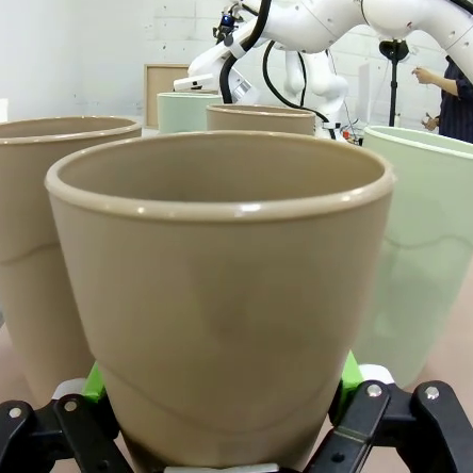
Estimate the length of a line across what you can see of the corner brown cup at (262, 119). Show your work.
True size ≈ 8.2 cm
Edge pixels: (206, 116), (315, 122)
Size in the image = √((315 − 206)² + (122 − 116)²) = 109 px
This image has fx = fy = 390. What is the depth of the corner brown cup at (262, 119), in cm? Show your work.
Depth = focal length × true size / size in the image = 390 × 8.2 / 109 = 29.3 cm
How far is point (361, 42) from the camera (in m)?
2.86
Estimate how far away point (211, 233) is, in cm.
5.5
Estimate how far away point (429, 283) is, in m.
0.18
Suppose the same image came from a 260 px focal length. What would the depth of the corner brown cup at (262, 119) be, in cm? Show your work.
Depth = focal length × true size / size in the image = 260 × 8.2 / 109 = 19.6 cm
